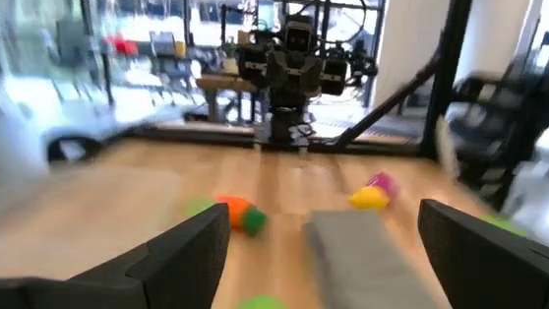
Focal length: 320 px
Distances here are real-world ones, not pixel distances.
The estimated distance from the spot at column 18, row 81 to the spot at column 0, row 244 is 210.7 inches.
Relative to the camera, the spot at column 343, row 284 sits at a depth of 12.5 inches.
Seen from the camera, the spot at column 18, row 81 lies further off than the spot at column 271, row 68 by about 157.2 inches.
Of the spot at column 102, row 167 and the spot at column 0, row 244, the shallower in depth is the spot at column 0, row 244.
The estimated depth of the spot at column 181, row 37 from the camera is 175.5 inches.
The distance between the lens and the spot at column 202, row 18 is 171.4 inches.
